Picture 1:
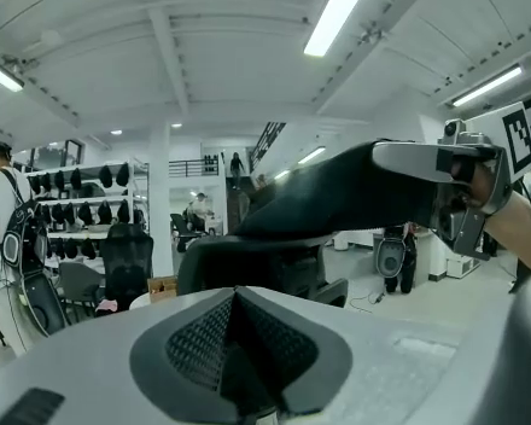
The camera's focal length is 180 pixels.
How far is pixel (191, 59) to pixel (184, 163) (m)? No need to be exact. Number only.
6.5

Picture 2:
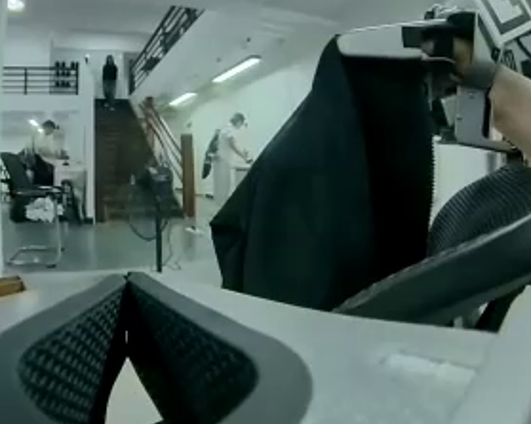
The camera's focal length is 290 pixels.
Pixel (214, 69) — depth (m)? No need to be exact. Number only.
4.2

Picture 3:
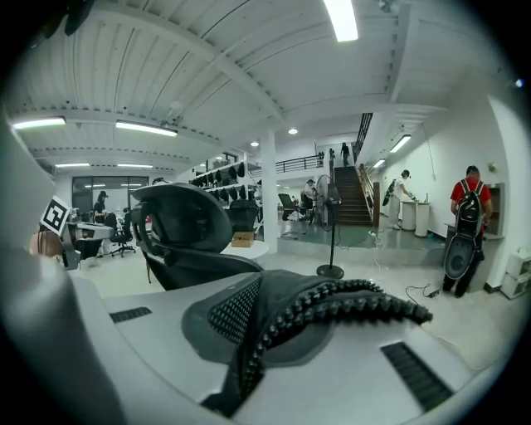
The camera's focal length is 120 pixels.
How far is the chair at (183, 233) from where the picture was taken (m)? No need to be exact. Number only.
0.3

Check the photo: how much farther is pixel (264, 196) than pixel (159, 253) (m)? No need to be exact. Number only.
2.3

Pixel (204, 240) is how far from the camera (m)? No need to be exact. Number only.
0.3

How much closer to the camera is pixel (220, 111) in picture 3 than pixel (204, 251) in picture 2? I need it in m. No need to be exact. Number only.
1.1

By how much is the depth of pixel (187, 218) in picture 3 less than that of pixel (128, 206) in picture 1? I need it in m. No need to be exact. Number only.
1.3

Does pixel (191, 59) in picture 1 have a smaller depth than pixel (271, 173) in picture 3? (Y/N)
Y.

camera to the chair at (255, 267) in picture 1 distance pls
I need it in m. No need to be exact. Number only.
0.3

